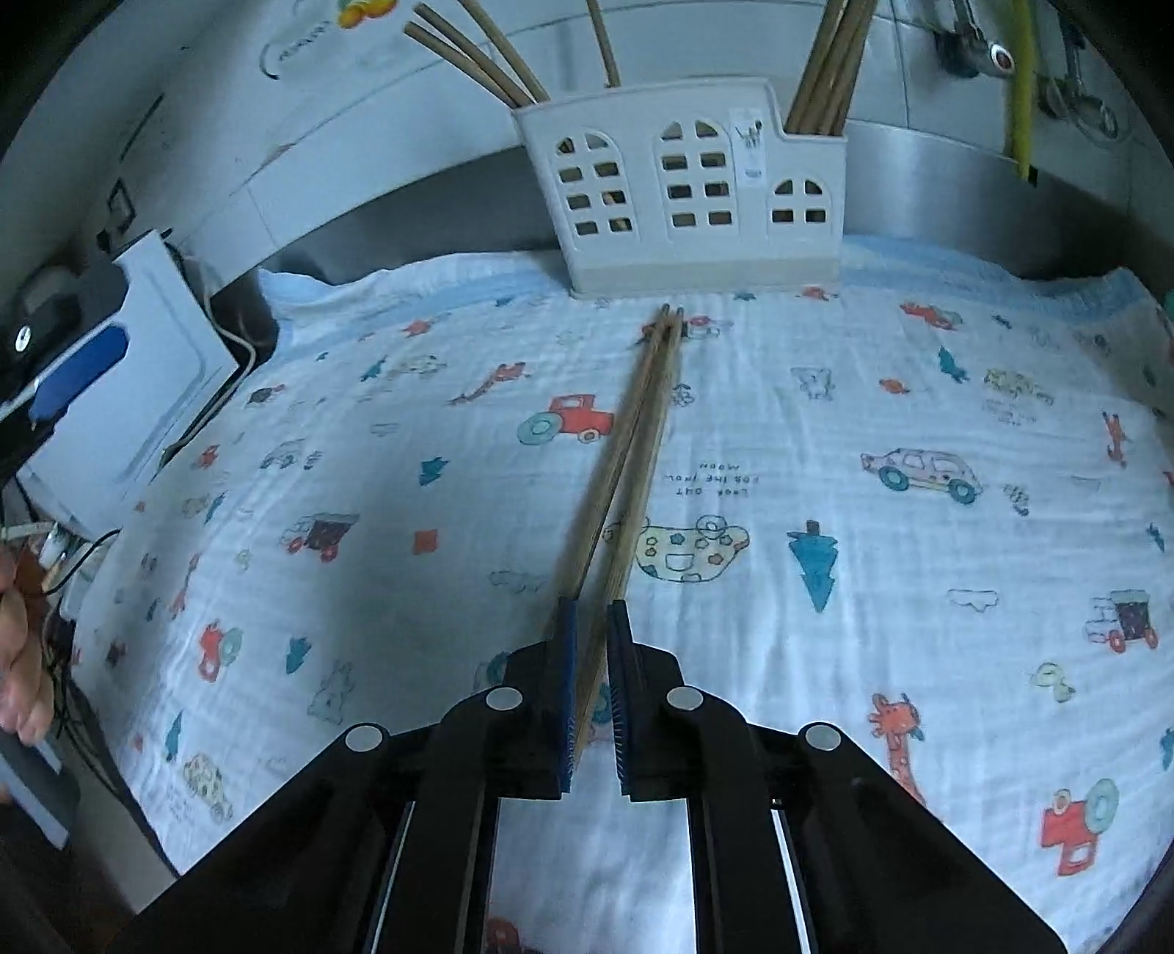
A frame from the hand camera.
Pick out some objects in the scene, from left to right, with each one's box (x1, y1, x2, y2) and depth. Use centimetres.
- white plastic basket: [515, 77, 846, 296], 20.7 cm
- wooden chopstick: [558, 304, 671, 600], 16.8 cm
- wooden chopstick: [575, 310, 684, 765], 12.9 cm

